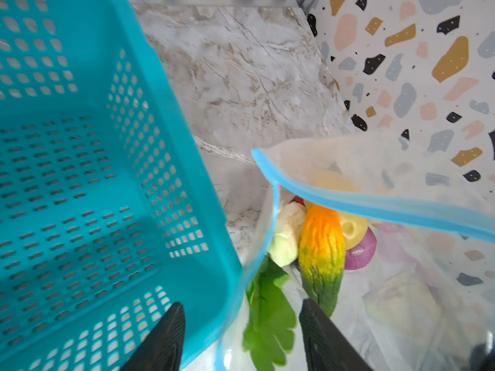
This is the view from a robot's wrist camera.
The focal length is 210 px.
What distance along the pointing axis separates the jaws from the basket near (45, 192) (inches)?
The axial distance from the jaws to the basket near (45, 192) is 4.5 inches.

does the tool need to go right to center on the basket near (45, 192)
No.

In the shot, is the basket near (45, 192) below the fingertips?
No.

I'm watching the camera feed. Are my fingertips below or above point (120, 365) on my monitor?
The fingertips appear above point (120, 365) in the image.

